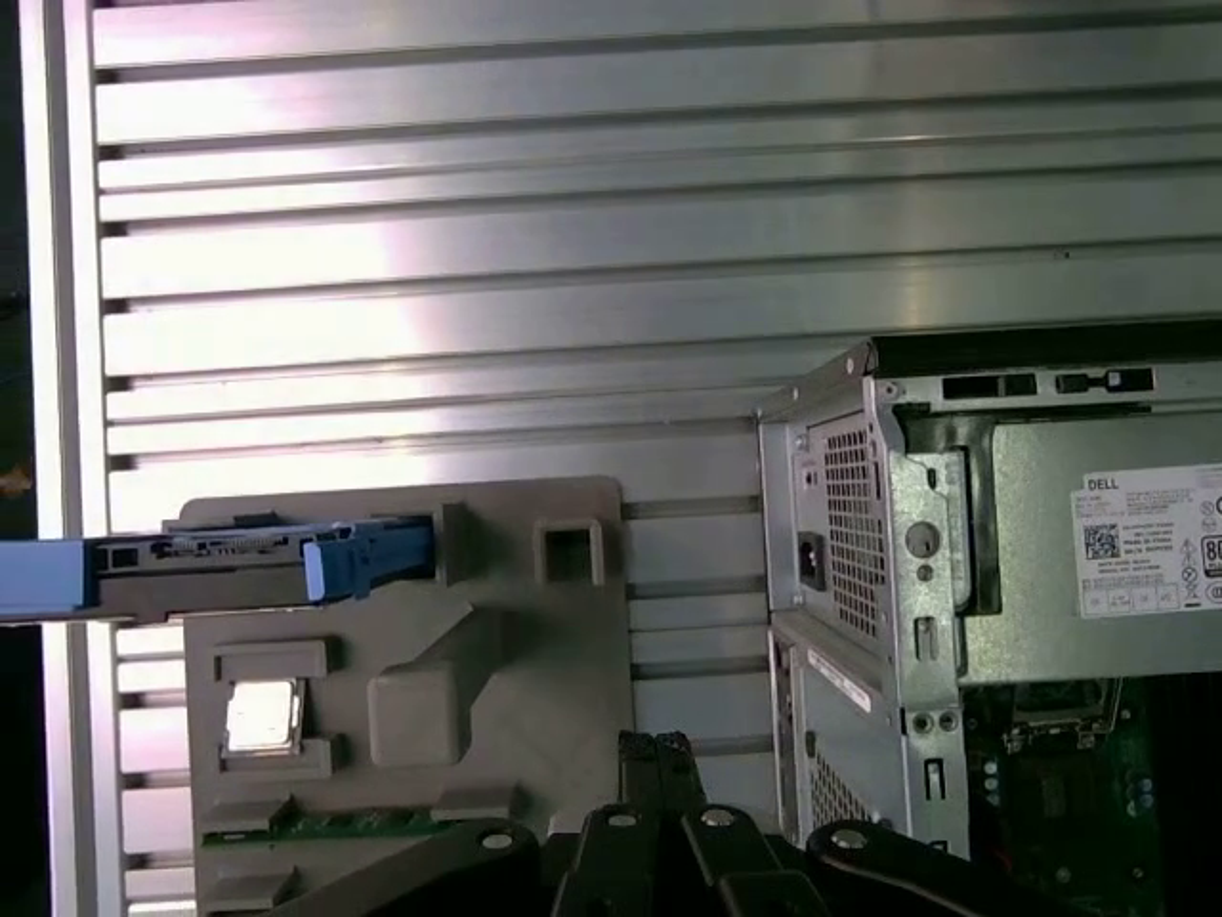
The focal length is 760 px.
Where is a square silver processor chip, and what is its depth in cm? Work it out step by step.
Position in the image: (264, 707)
Opposite edges: (228, 715), (300, 719)
Size in the image = √((300 − 228)² + (719 − 715)²) = 72 px
Real size ≈ 3.5 cm
Depth = focal length × real size ÷ size in the image = 760 × 3.5 ÷ 72 = 36.9 cm
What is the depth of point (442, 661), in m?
0.239
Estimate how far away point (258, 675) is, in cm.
35.7
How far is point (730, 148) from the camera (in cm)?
38.0
